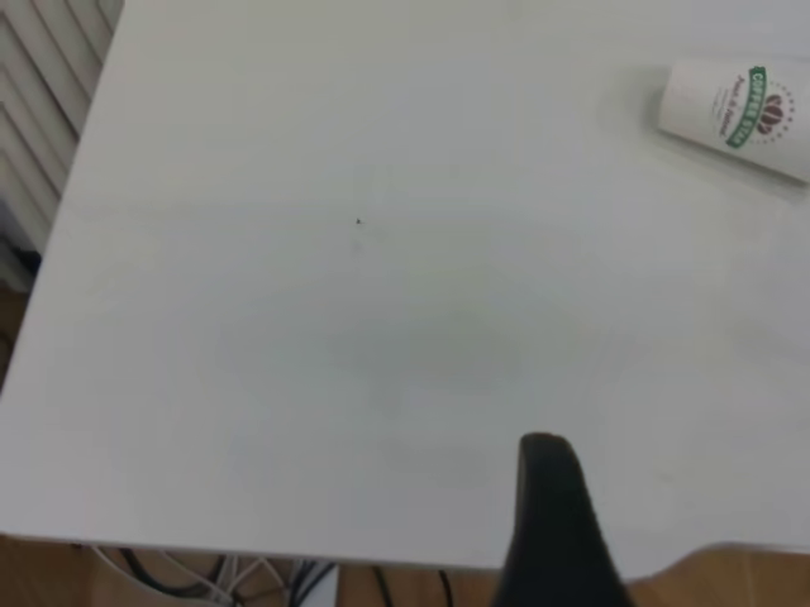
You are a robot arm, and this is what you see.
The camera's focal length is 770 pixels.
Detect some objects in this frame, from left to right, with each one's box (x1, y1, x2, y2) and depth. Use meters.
white radiator: [0, 0, 123, 253]; 0.768 m
black cable: [120, 549, 225, 598]; 1.253 m
black cable: [290, 561, 316, 607]; 1.206 m
white paper cup: [659, 59, 810, 182]; 0.534 m

